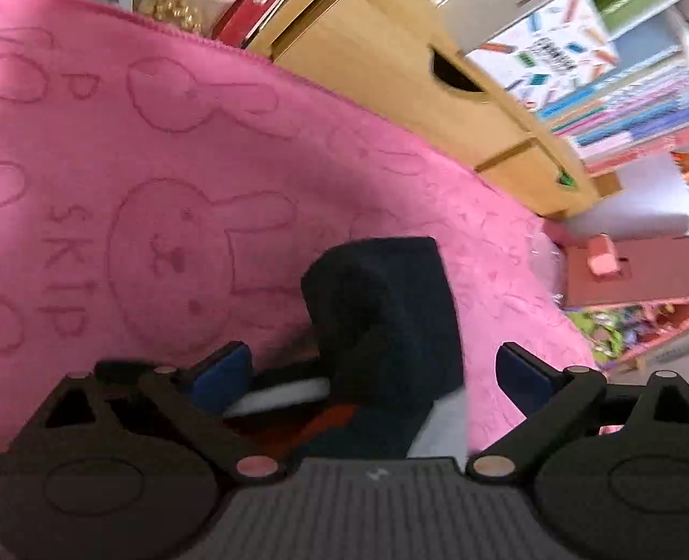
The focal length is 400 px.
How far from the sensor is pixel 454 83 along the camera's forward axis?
255 mm

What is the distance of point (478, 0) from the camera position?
0.207 m

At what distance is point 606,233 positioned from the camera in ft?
1.502

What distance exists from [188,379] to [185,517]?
5.2 centimetres

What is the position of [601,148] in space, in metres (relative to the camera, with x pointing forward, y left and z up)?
(0.415, -0.323, 0.162)

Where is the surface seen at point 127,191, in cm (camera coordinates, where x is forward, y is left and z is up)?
(14.2, 8.8, 3.3)

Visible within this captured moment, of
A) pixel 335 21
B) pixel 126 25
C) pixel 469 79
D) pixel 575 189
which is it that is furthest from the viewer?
pixel 575 189

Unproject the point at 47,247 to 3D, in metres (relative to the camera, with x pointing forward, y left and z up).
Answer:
(0.115, 0.106, 0.009)

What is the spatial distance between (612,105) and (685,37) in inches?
4.26

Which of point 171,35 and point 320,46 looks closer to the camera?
point 171,35

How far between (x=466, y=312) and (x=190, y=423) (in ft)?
0.806

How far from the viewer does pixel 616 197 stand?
451mm

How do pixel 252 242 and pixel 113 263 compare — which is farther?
pixel 252 242

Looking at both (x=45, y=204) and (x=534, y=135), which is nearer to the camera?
(x=45, y=204)

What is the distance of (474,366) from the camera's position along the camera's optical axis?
10.86 inches

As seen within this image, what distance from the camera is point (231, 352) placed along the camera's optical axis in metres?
0.124

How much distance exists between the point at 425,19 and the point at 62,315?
242 mm

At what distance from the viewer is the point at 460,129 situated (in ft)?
0.970

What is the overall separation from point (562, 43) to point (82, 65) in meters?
0.282

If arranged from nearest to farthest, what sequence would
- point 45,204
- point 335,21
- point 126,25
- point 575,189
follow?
point 45,204
point 126,25
point 335,21
point 575,189

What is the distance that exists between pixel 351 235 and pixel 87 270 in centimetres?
14.2

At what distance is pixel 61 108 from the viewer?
125mm

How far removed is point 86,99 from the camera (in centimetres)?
13.3
